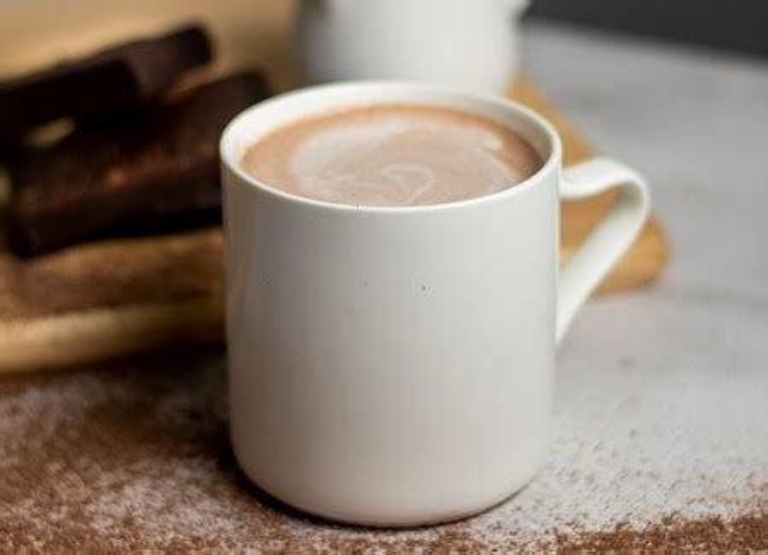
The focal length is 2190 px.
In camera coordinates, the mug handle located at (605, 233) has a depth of 0.567 m.
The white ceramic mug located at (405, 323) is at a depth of 0.512 m.
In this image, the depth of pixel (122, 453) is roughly 0.571 m.
